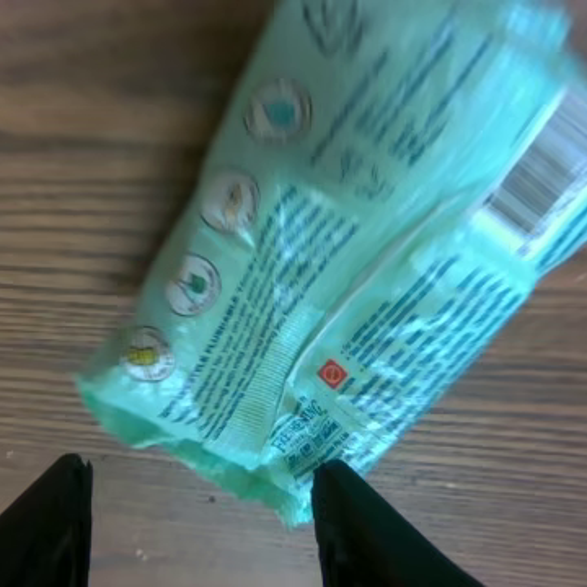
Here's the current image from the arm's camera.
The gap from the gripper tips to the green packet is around 68 mm.
